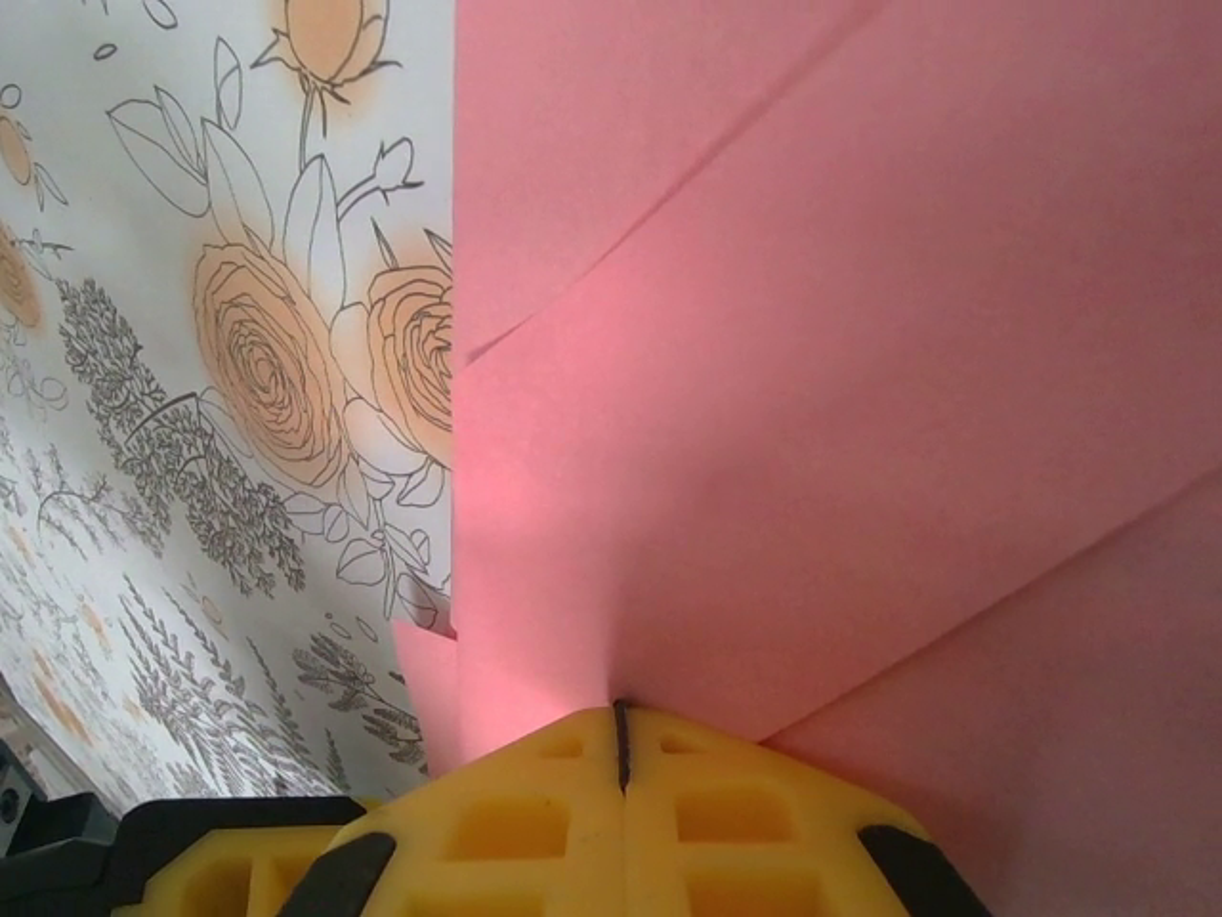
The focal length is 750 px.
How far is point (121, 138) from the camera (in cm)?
11.2
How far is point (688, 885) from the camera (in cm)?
5.5
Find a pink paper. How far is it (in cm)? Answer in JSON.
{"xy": [902, 358], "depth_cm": 5.5}
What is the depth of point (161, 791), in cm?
32.0
